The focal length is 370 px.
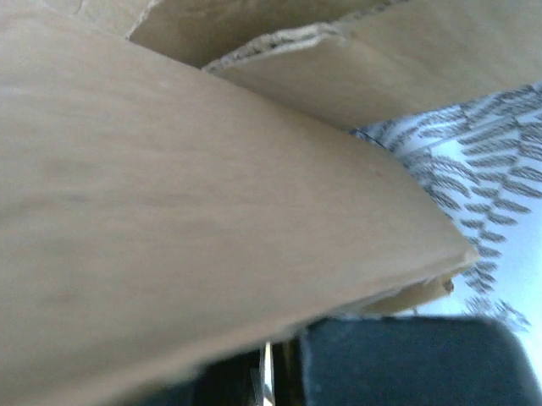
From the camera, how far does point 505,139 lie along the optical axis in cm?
10.9

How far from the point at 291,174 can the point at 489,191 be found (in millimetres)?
70

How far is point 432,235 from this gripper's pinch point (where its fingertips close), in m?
0.07

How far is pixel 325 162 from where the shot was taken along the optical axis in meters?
0.09

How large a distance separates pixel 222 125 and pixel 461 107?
83 mm

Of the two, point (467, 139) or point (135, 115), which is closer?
point (135, 115)

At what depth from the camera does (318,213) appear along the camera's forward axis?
76 millimetres

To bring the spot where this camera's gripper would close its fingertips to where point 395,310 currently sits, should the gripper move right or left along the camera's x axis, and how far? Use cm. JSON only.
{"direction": "right", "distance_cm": 4.0}

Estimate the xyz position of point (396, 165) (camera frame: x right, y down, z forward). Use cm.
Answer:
(4.2, -1.3, 12.3)

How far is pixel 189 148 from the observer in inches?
2.53

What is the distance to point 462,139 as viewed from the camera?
116 mm

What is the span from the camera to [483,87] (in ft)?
0.32

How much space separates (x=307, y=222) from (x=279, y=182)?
1.0cm

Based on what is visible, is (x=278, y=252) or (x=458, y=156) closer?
(x=278, y=252)

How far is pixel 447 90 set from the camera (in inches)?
3.78

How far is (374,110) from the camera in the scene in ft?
0.34

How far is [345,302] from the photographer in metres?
0.06

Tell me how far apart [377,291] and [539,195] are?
0.224 feet

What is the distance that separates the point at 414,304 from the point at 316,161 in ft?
0.20

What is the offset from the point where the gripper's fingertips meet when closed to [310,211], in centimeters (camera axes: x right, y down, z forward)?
(0.9, -1.8, -7.4)

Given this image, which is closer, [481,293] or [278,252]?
[278,252]

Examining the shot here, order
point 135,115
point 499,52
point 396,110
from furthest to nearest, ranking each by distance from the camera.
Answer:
point 396,110
point 499,52
point 135,115

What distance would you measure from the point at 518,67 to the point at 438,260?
5.2 cm

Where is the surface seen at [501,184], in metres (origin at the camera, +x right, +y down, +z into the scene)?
(0.069, -0.005, 0.110)

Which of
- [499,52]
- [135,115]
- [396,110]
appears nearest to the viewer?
[135,115]

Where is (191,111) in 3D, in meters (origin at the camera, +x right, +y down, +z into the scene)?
(-0.015, -0.018, 0.070)
